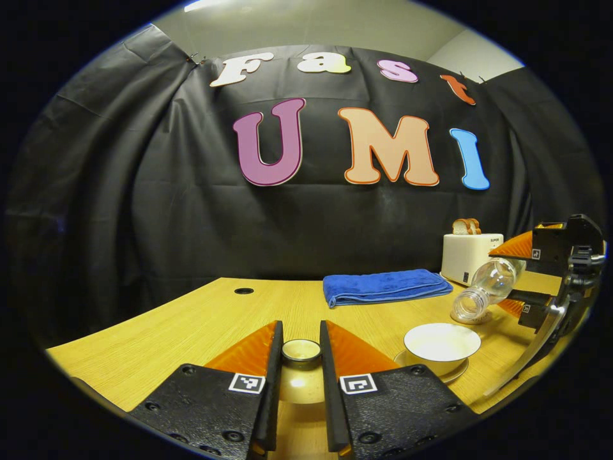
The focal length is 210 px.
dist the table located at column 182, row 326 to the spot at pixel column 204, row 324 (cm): 4.2
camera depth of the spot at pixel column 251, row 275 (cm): 66.0
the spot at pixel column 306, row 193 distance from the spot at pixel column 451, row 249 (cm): 51.2
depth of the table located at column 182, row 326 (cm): 27.3
